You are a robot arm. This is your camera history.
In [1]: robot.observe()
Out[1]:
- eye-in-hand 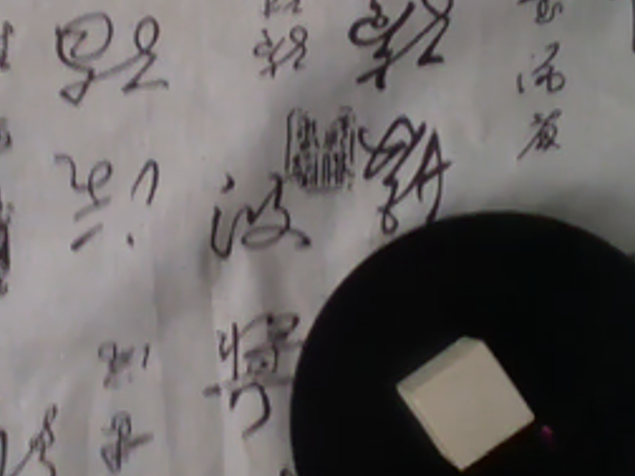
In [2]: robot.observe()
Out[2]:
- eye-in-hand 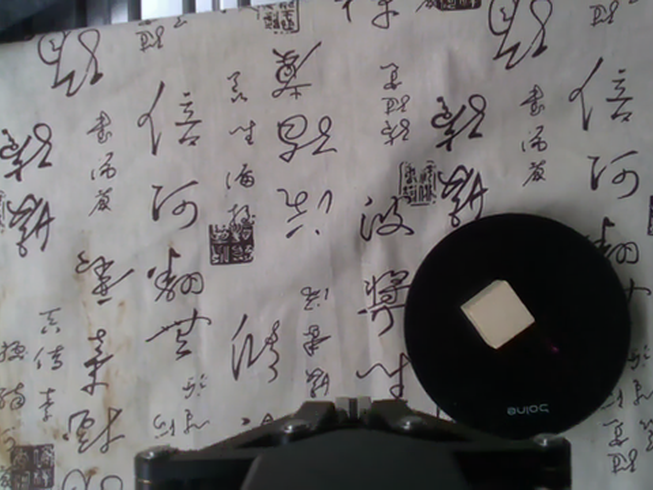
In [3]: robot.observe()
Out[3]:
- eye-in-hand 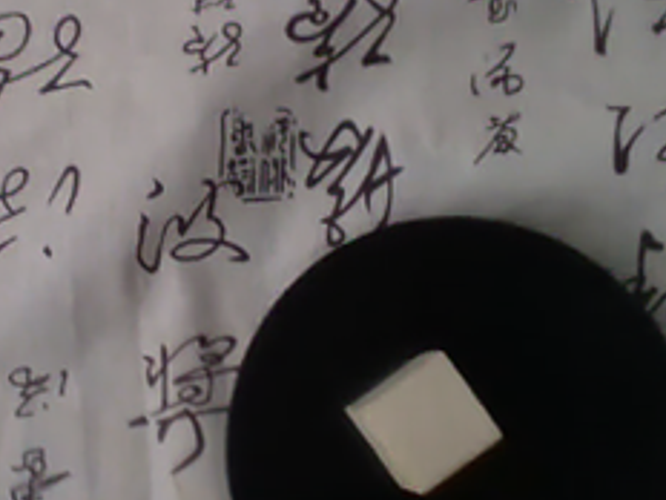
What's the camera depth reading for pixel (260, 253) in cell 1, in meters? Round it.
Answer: 0.42 m.
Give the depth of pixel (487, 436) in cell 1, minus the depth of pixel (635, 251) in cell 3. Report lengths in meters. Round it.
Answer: -0.07 m.
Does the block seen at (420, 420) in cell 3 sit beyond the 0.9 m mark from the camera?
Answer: No.
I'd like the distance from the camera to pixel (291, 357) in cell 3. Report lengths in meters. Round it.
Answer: 0.41 m.
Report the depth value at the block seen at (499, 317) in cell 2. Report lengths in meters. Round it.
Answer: 0.38 m.
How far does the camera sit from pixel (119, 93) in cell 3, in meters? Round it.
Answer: 0.43 m.
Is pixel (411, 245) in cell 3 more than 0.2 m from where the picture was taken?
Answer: Yes.
